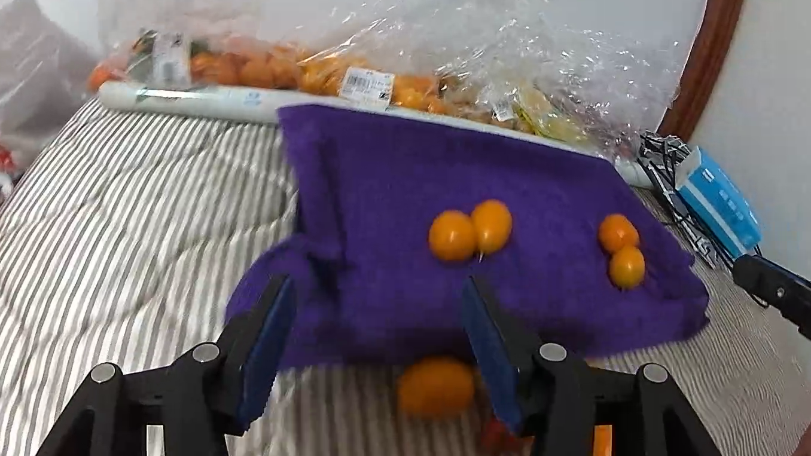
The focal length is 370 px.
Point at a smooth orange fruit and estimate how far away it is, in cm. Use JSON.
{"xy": [453, 232], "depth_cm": 22.9}
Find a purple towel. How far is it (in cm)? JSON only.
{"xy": [377, 178], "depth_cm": 29.4}
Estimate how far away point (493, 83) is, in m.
0.40
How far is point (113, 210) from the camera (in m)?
0.21
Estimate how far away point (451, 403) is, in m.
0.15
